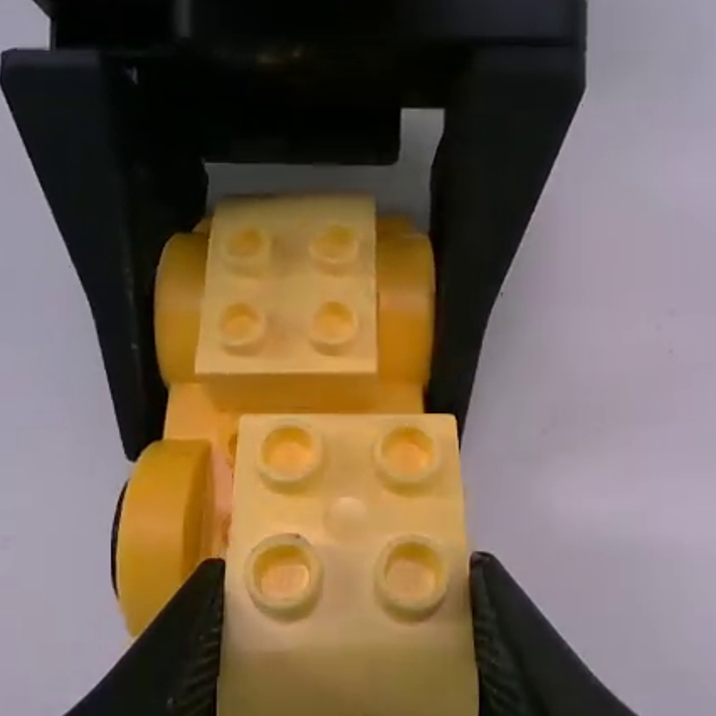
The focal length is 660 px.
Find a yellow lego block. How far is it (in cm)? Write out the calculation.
Location: (348, 639)
Opposite edges: (226, 582), (466, 582)
Apparent span = 466 - 226 = 240 px
Real span ~ 3.1 cm
Depth = focal length * real span / apparent span = 660 * 3.1 / 240 = 8.5 cm
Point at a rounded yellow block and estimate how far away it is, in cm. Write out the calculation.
Location: (165, 521)
Opposite edges: (118, 538), (212, 538)
Apparent span = 212 - 118 = 94 px
Real span ~ 1.6 cm
Depth = focal length * real span / apparent span = 660 * 1.6 / 94 = 11.2 cm
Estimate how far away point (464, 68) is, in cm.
11.0
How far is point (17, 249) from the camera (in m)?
0.176
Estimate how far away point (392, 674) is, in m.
0.080
